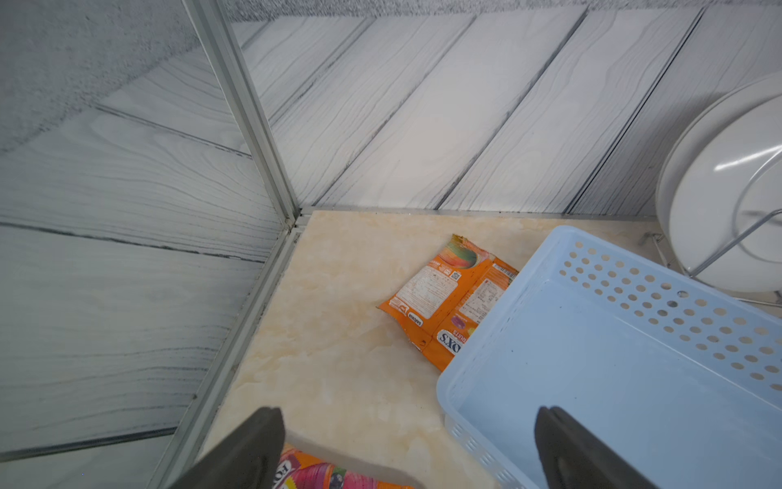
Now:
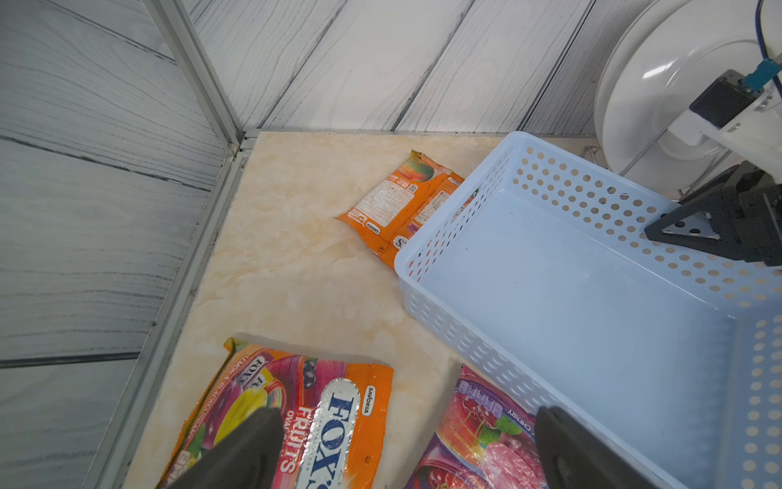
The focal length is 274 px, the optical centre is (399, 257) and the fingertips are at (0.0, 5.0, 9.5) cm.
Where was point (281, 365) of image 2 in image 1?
[307, 477]
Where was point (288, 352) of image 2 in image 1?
[316, 457]
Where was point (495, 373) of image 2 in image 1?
out of view
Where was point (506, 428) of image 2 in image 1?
out of view
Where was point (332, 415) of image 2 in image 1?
out of view
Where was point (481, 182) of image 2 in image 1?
[530, 280]
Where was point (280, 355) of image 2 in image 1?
[307, 462]
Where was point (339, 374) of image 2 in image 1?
out of view
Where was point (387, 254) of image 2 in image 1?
[429, 349]
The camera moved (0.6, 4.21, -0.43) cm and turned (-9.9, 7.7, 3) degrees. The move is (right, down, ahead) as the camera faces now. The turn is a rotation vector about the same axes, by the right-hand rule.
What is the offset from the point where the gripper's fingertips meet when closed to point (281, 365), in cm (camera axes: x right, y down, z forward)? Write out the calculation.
Same point in image 1: (307, 477)
Lens distortion: small, but non-square pixels can throw off triangulation
Estimated depth ≈ 24.3 cm
Right of the camera ≈ -10.6 cm
Down from the camera ≈ 9.0 cm
Offset = (right, down, depth) − fingertips = (-10.6, 9.0, 24.3) − (0.0, 5.0, 9.5) = (-10.6, 4.0, 14.8) cm
Would closing now pinch that exact spot? no
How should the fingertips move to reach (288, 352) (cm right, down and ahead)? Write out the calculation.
Same point in image 1: (316, 457)
Lens distortion: small, but non-square pixels can throw off triangulation
Estimated depth ≈ 25.8 cm
Right of the camera ≈ -10.6 cm
Down from the camera ≈ 8.4 cm
Offset = (right, down, depth) − fingertips = (-10.6, 8.4, 25.8) − (0.0, 5.0, 9.5) = (-10.6, 3.4, 16.3) cm
Would closing now pinch that exact spot? no
